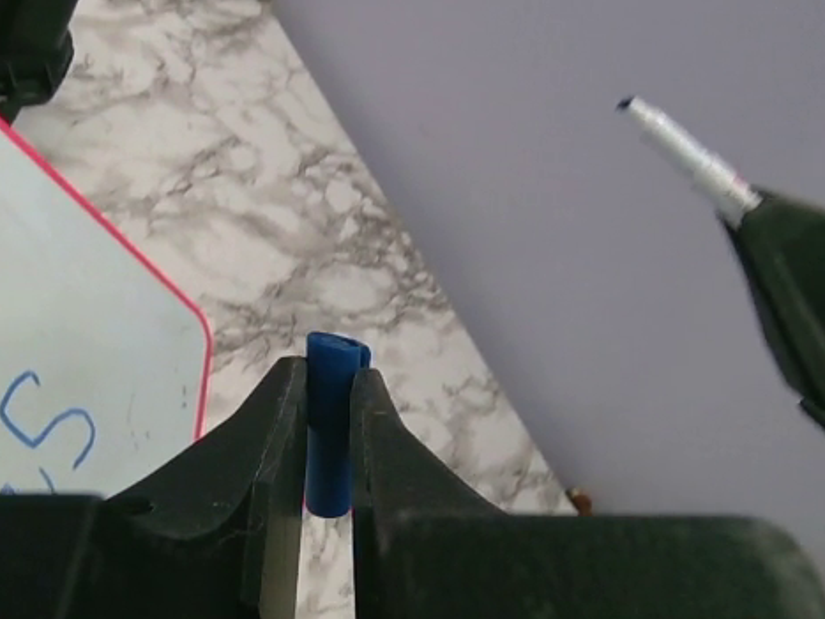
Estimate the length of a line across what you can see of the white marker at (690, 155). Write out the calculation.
Real size ≈ 4.7 cm
Opposite edges: (632, 97), (747, 212)
Apparent size = √((747 - 632)² + (212 - 97)²) = 163 px
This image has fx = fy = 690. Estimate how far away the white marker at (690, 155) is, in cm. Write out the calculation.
Distance from the camera = focal length × real size / apparent size = 690 × 4.7 / 163 = 19.9 cm
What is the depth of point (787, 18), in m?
0.568
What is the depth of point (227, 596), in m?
0.066
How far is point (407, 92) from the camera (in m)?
0.798
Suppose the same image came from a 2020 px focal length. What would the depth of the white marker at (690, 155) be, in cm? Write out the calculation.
Distance from the camera = focal length × real size / apparent size = 2020 × 4.7 / 163 = 58.2 cm
